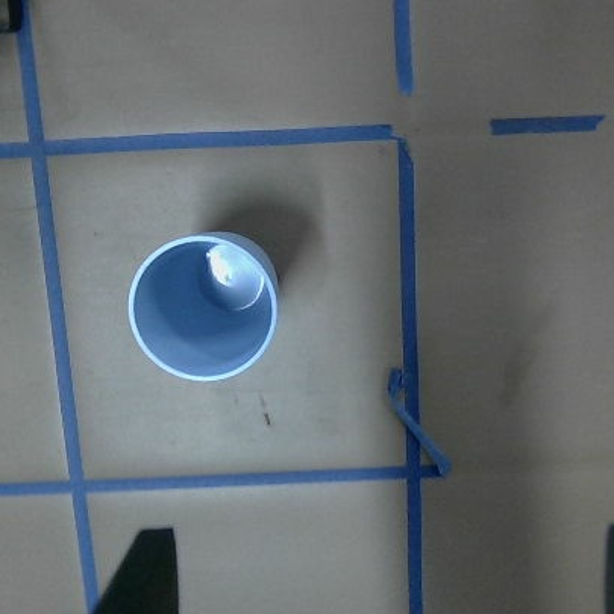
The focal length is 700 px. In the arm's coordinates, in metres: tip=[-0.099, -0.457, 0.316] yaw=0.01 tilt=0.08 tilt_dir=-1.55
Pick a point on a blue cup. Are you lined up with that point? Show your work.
Blue cup: at (203, 300)
Where the gripper would land: (358, 280)
Offset right in the image: about -0.104 m
Offset up in the image: about -0.012 m
Image right, in the arm's axes = (cos(yaw), sin(yaw)) = (cos(0.01), sin(0.01)) = (1.000, 0.010)
Image up, in the arm's axes = (-sin(yaw), cos(yaw)) = (-0.010, 1.000)
Move = offset right * image right + offset up * image up = -0.104 * (1.000, 0.010) + (-0.012) * (-0.010, 1.000) = (-0.104, -0.013) m
Target = tip + move = (-0.099, -0.457) + (-0.104, -0.013) = (-0.203, -0.470) m
Distance to move = sqrt((-0.104)^2 + (-0.013)^2) = 0.105 m
Lined up (within 0.02 m)? 0.105 >= 0.02, so no
